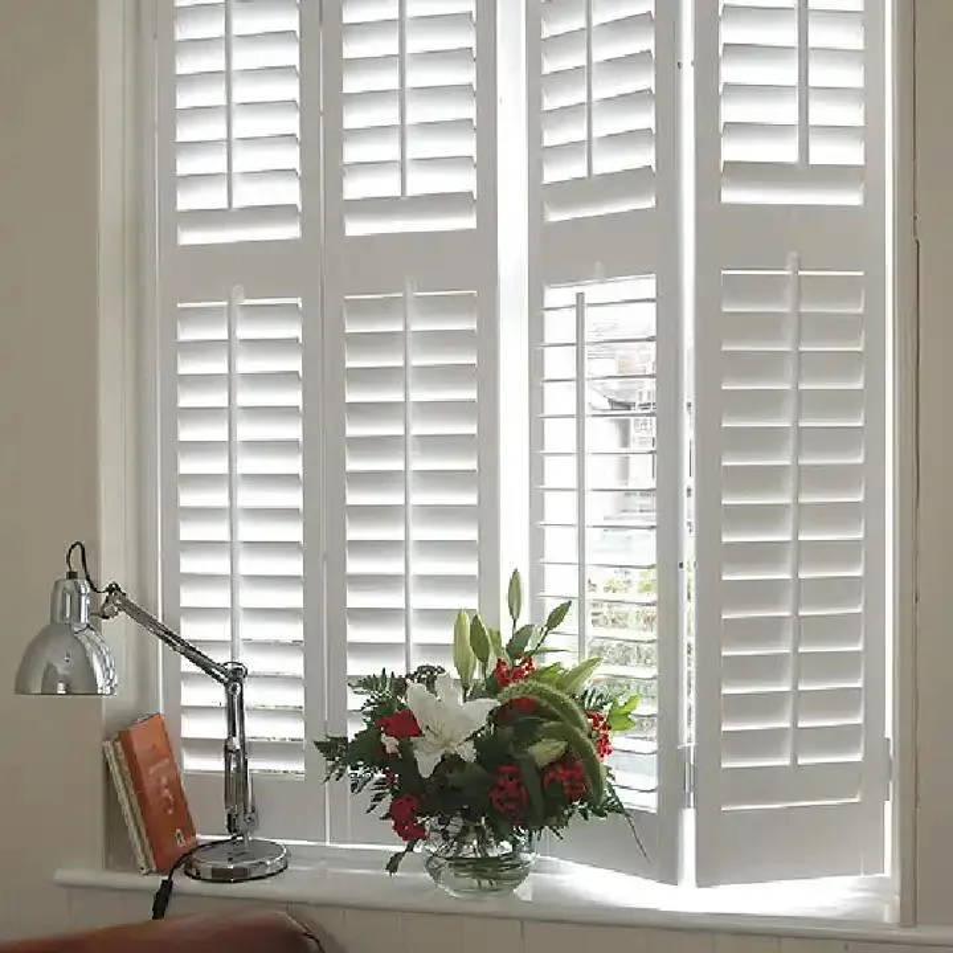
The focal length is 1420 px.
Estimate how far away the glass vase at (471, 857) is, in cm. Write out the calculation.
Edges: (423, 860), (535, 856)
Physical span ≈ 15.7 cm
Apparent span = √((535 - 423)² + (860 - 856)²) = 112 px
Distance from the camera = focal length × physical span / apparent span = 1420 × 15.7 / 112 = 199.1 cm
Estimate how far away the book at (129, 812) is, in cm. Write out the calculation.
Edges: (110, 738), (148, 874)
Physical span ≈ 21.2 cm
Apparent span = √((148 - 110)² + (874 - 738)²) = 141 px
Distance from the camera = focal length × physical span / apparent span = 1420 × 21.2 / 141 = 213.5 cm
